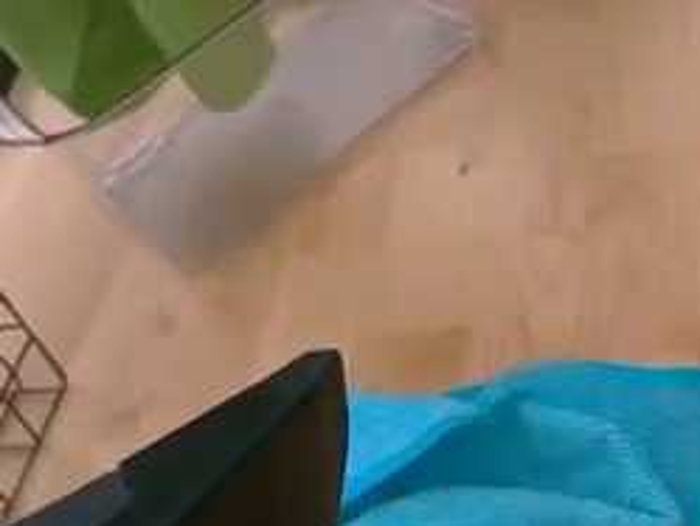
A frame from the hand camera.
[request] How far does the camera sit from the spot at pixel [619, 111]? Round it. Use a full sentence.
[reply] The camera is separated from the spot at pixel [619, 111] by 42 centimetres.
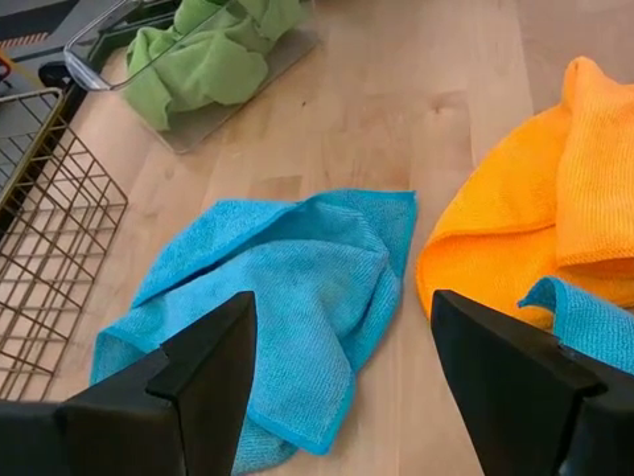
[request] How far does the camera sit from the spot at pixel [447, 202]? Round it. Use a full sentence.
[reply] The camera is separated from the spot at pixel [447, 202] by 32 centimetres.
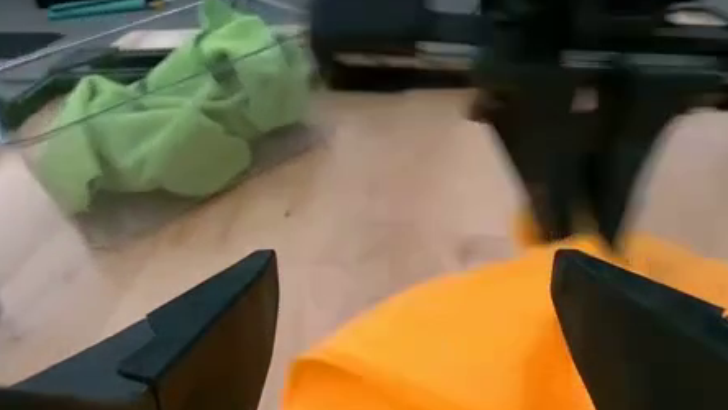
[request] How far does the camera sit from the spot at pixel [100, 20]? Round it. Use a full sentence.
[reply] The camera is separated from the spot at pixel [100, 20] by 385 centimetres.
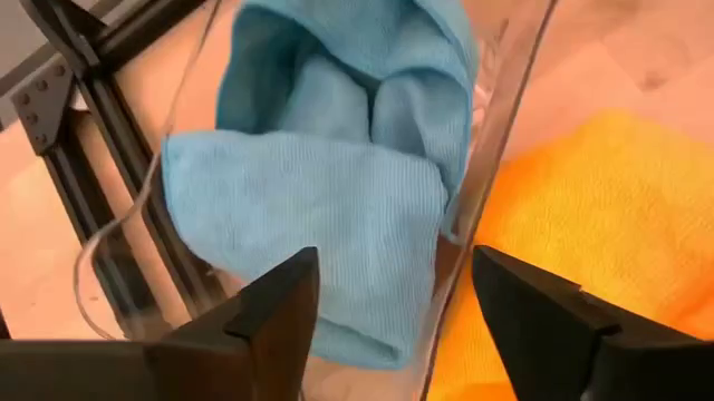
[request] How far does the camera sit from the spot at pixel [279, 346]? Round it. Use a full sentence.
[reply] The camera is separated from the spot at pixel [279, 346] by 7 centimetres.
